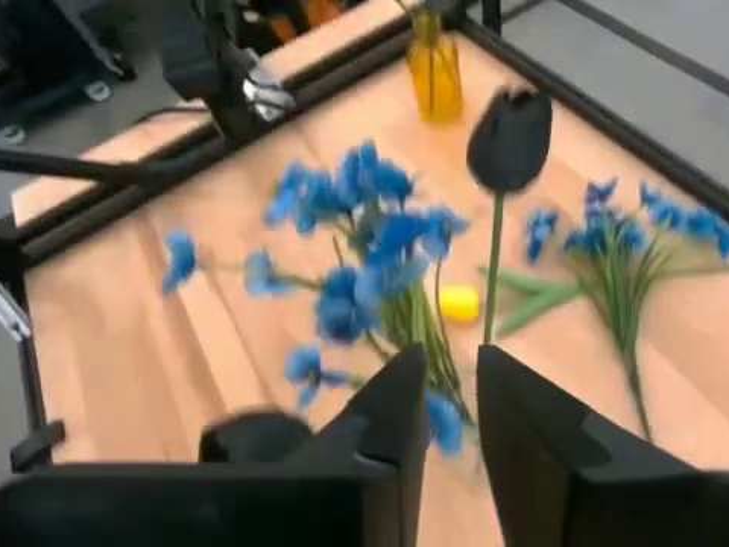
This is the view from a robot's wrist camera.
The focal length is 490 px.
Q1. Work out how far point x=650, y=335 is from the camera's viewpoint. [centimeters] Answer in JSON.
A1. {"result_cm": 44.2}

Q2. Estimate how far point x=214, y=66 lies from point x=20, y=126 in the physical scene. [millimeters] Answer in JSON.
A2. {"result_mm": 2529}

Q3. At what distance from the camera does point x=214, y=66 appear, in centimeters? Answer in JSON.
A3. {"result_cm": 61.6}

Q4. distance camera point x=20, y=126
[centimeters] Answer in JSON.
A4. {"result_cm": 258.3}

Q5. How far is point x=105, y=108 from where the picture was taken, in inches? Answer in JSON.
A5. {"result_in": 99.3}

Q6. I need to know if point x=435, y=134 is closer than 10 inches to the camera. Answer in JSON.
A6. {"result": false}

